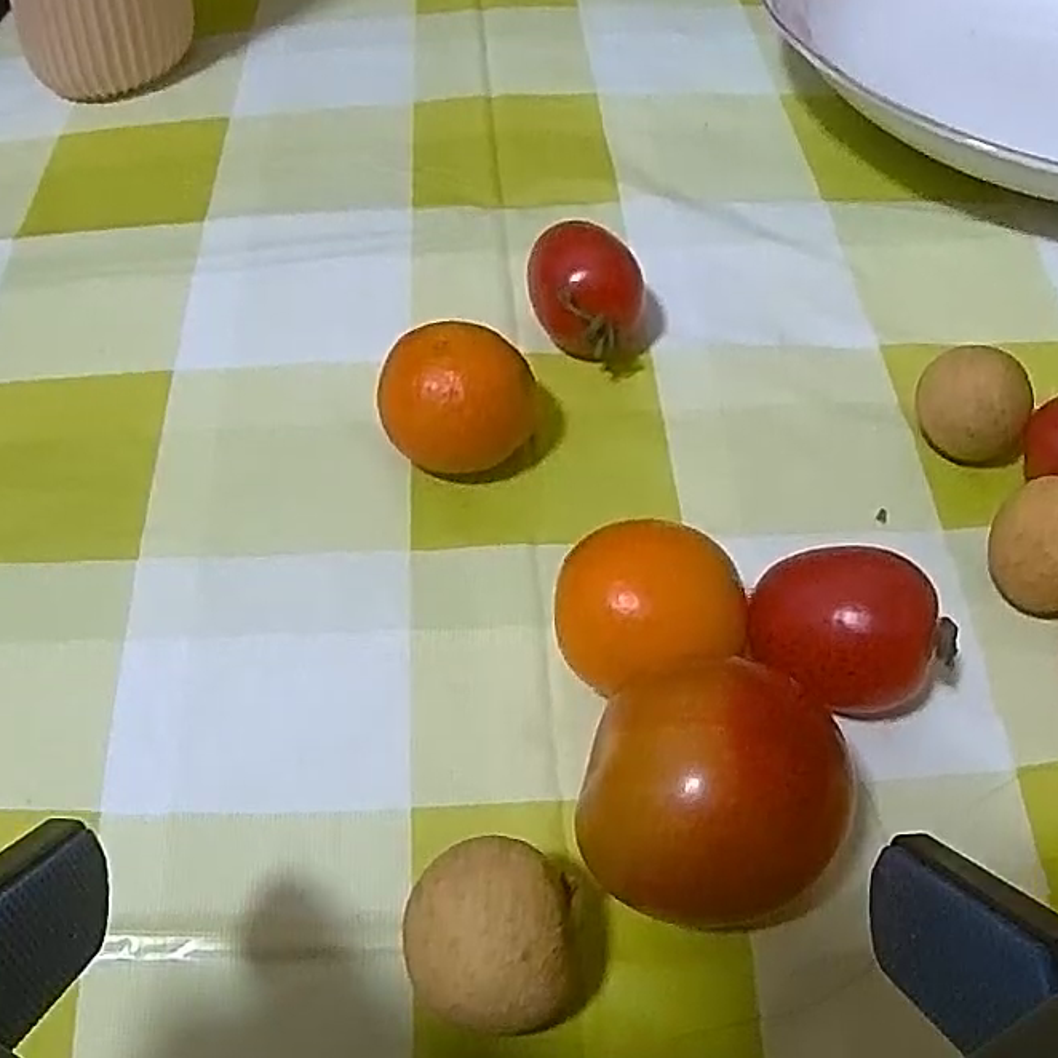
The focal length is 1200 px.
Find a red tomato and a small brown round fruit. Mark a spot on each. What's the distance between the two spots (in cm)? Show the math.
Red tomato: pixel (718, 798), depth ≈ 16.9 cm
Small brown round fruit: pixel (486, 921), depth ≈ 16.8 cm
Gap across the image ≈ 3.8 cm
Depth gap = 16.9 - 16.8 = 0.1 cm
Straight-line distance = sqrt(gap across the image^2 + depth gap^2) = sqrt(3.8^2 + 0.1^2) = 3.8 cm
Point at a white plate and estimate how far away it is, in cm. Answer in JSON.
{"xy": [1038, 47], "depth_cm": 34.5}
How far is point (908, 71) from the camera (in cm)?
33.7
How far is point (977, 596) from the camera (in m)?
0.232
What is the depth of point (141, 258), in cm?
30.0
